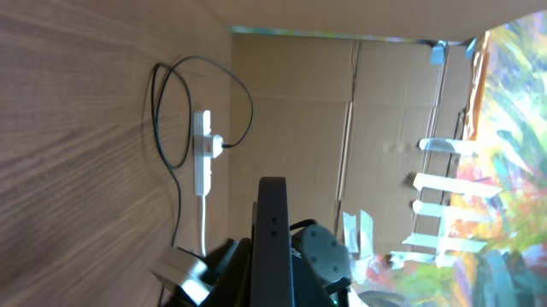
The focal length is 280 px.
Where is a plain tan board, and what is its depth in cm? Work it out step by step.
Location: (420, 20)
Edge pixels: (225, 20), (510, 20)
Span in pixels = 510 − 225 = 285 px
Actual span ≈ 73.5 cm
Distance = focal length × actual span / span in pixels = 280 × 73.5 / 285 = 72.2 cm
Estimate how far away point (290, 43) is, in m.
0.956
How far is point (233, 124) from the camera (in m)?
1.031
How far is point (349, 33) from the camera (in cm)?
90.1
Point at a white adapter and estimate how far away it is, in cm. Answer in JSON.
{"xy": [208, 141], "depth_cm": 62.9}
